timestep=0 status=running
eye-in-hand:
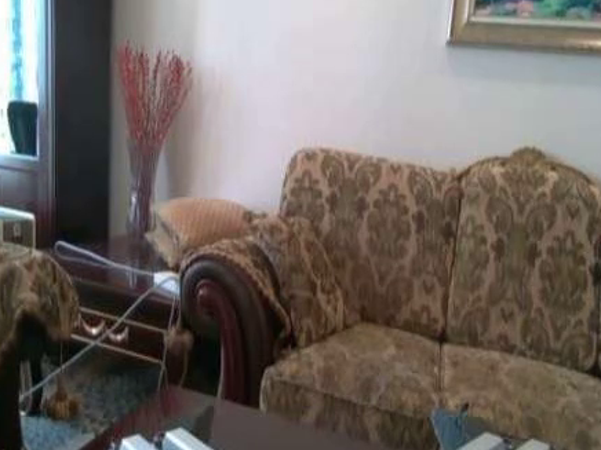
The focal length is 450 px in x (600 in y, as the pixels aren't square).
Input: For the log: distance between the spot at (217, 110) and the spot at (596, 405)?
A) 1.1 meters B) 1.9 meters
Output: B
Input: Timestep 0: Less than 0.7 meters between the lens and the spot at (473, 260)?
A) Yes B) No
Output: B
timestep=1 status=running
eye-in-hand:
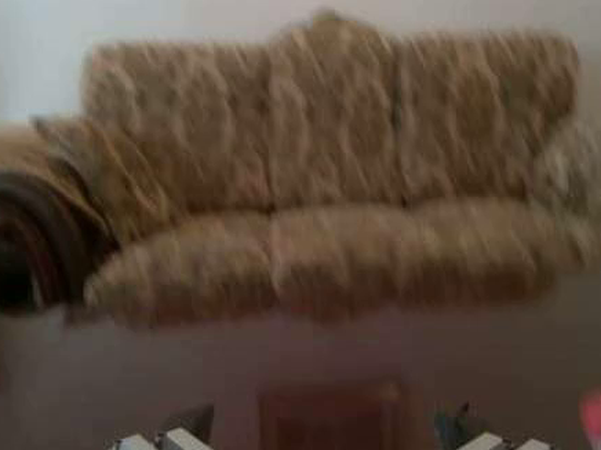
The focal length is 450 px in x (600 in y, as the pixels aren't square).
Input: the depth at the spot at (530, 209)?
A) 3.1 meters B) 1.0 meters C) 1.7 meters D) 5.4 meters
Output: C
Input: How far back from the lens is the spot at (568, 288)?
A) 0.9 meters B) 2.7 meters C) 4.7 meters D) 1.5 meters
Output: A
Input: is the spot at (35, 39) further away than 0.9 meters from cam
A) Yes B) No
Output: A
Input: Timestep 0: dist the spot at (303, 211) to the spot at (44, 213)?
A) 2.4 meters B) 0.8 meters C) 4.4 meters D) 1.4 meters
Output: D
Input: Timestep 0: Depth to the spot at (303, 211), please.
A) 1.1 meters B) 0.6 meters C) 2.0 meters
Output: C
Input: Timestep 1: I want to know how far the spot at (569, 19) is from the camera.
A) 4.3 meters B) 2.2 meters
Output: B
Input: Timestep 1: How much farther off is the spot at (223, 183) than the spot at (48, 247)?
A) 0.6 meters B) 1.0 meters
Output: A
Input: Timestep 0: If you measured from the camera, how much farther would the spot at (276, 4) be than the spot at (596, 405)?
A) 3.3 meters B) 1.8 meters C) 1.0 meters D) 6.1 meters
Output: C
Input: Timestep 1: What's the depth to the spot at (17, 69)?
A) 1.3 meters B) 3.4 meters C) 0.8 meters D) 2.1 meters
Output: D
